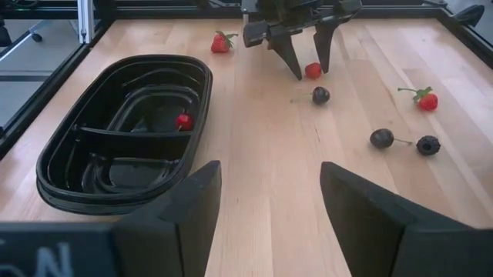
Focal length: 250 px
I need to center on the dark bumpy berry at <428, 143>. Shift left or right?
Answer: right
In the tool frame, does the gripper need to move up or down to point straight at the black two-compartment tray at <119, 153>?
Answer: down
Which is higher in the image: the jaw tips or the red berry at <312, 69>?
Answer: the red berry at <312, 69>
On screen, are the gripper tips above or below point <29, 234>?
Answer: above
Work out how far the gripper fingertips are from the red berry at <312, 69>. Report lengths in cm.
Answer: 33.6 cm
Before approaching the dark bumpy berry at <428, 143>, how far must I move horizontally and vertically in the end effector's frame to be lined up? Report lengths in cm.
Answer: right by 20.7 cm, down by 5.3 cm
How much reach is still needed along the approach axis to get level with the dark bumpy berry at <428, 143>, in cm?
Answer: 18.1 cm
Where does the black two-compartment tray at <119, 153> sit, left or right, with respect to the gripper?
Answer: left
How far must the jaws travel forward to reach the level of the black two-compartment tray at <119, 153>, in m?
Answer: 0.173 m
